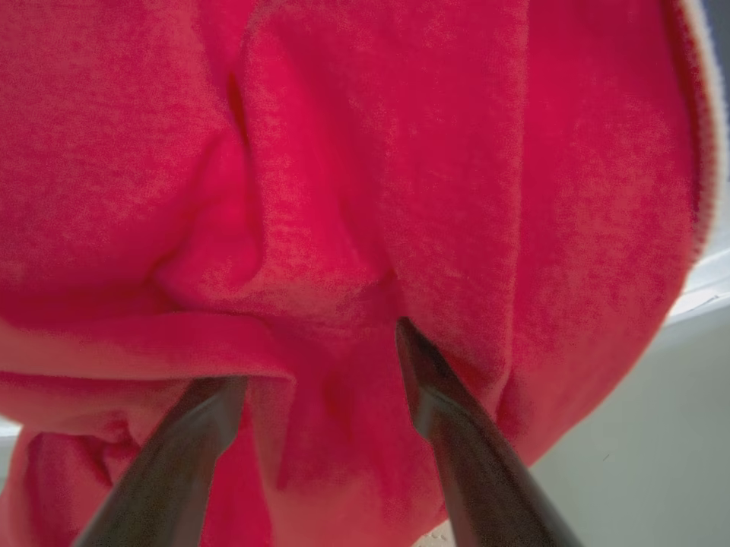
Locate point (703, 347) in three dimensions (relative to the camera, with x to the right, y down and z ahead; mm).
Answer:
(504, 111, 574)

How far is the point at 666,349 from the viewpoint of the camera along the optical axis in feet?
1.80

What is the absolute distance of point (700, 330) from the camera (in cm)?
58.9

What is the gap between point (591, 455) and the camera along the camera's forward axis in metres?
0.44

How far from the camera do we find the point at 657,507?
43.3cm

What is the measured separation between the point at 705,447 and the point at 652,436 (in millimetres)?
86

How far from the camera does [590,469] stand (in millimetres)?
432

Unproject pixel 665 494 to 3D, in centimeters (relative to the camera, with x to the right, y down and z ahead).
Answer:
(35.0, 25.8, 44.4)

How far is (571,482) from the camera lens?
0.42 metres

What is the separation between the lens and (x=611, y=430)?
0.46 m

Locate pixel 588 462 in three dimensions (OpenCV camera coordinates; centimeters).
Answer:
(25.2, 21.4, 43.5)

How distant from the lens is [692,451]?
482 mm

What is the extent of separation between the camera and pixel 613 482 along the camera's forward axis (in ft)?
1.42
